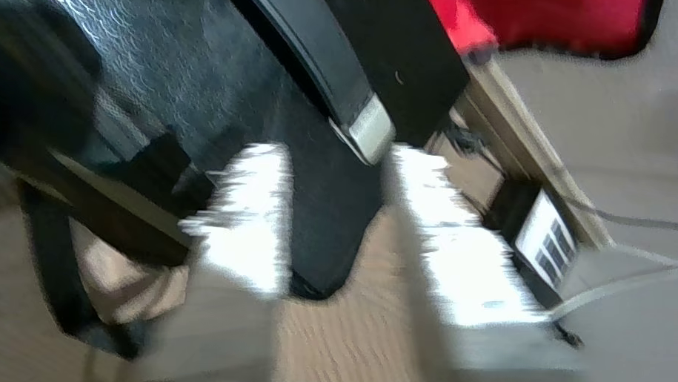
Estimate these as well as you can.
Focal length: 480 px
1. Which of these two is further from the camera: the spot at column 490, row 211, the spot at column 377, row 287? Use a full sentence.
Of the spot at column 490, row 211 and the spot at column 377, row 287, the one with the larger depth is the spot at column 490, row 211.
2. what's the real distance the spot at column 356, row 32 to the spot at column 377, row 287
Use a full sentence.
Between the spot at column 356, row 32 and the spot at column 377, row 287, the distance is 32.1cm.
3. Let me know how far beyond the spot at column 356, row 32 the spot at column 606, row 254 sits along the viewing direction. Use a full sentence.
From the camera, the spot at column 606, row 254 is more distant than the spot at column 356, row 32 by 47.2cm.
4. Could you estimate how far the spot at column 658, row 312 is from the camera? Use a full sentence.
In camera coordinates, the spot at column 658, row 312 has a depth of 65.4cm.
